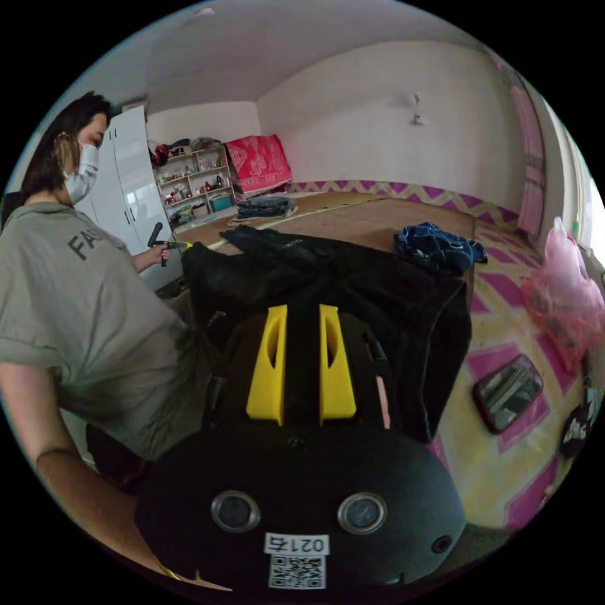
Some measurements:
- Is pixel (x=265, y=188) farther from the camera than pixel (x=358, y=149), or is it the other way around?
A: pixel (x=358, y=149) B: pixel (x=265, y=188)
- B
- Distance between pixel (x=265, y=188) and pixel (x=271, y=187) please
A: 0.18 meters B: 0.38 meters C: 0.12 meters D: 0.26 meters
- C
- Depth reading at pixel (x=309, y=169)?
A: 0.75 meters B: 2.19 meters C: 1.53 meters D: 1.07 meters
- B
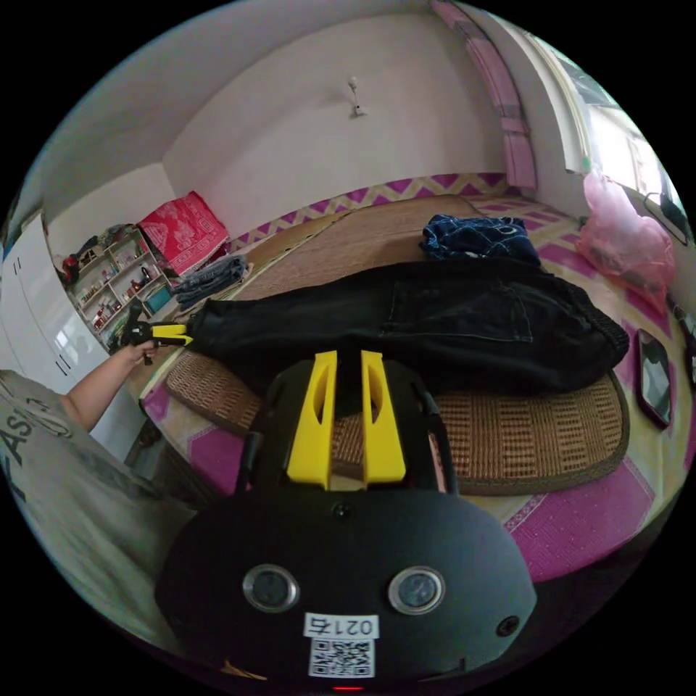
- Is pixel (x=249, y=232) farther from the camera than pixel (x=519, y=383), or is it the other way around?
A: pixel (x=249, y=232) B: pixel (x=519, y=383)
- A
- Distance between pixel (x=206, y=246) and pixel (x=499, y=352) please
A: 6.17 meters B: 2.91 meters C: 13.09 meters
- B
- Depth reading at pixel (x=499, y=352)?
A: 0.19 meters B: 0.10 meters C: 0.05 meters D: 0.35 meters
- A
